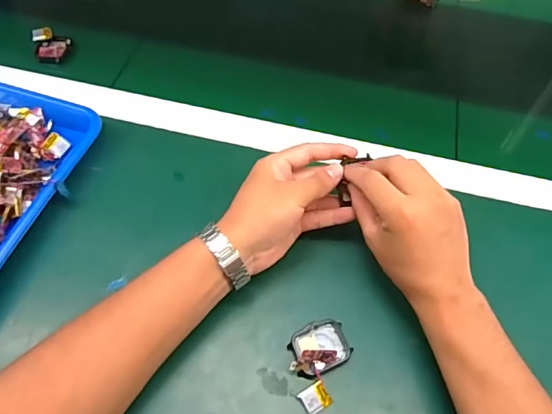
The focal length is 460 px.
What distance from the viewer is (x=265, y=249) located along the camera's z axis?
1.233ft

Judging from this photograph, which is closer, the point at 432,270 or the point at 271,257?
the point at 432,270

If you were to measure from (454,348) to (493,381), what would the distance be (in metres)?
0.03

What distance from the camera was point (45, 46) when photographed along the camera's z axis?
0.56m

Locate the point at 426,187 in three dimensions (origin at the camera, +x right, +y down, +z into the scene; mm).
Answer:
(114, -15, 343)

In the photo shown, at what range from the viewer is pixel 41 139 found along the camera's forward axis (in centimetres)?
47.2

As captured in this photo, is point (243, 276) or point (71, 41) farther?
point (71, 41)

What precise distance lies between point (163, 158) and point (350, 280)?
22.6cm

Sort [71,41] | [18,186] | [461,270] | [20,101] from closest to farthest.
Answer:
[461,270], [18,186], [20,101], [71,41]

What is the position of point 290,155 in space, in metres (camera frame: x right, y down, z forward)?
(0.014, -0.046, 0.404)

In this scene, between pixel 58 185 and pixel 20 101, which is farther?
pixel 20 101

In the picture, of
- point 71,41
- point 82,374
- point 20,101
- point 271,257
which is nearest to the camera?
point 82,374

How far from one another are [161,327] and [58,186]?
0.606 ft

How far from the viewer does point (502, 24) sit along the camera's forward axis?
869 mm

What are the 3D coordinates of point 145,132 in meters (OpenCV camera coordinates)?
(-0.136, -0.079, 0.487)

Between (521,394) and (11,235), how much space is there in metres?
0.42

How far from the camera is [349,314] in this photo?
40.8cm

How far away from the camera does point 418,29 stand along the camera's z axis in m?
1.03

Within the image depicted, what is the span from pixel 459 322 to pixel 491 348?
26mm

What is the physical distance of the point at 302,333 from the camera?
39.2 cm

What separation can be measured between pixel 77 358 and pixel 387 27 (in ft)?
3.26

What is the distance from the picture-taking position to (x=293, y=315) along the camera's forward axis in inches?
15.95

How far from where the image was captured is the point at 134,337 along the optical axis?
33.2 cm
